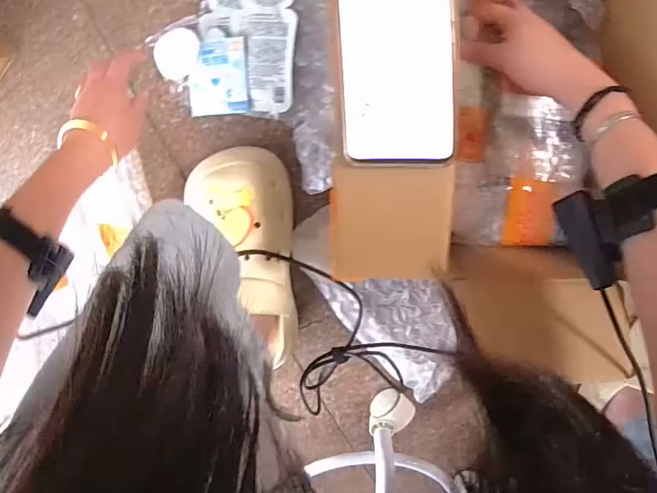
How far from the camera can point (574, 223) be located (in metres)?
0.295

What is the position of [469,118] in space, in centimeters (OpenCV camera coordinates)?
(11.7, -11.0, 36.9)

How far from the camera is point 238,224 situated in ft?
1.408

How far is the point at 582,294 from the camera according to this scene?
13.46 inches

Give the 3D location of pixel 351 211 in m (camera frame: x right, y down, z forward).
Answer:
(0.016, -0.025, 0.334)

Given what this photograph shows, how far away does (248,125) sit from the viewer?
1.587 ft

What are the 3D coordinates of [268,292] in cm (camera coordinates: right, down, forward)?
(-5.7, 4.4, 44.3)

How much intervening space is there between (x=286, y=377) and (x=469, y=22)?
0.468m

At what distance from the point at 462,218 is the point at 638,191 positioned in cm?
17.6

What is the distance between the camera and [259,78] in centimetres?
45.2

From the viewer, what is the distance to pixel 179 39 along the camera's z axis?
1.441ft

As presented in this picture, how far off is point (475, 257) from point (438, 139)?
12.4 centimetres

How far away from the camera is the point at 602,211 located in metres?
0.271

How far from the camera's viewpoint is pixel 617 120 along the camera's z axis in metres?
0.250

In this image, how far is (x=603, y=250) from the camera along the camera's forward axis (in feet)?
0.906
